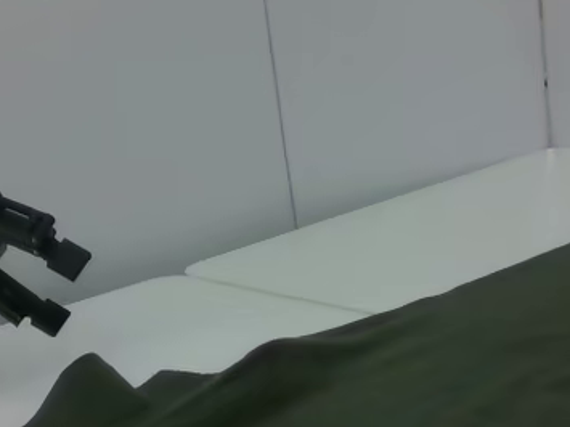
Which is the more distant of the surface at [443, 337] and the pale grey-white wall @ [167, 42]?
the pale grey-white wall @ [167, 42]
